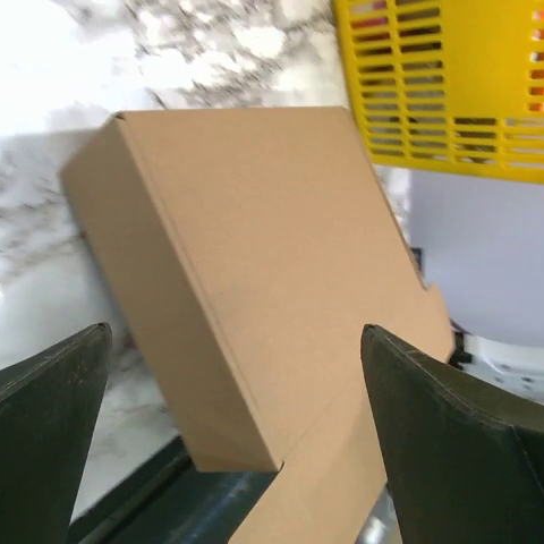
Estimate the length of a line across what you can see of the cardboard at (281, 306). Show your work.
Actual size ≈ 25.0 cm
Endpoints: (187, 110), (374, 497)
Size in the image = sqrt((374 - 187)^2 + (497 - 110)^2) = 430 px
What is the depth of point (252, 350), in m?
0.22
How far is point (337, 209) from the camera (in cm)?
32.4
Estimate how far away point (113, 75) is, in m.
0.26
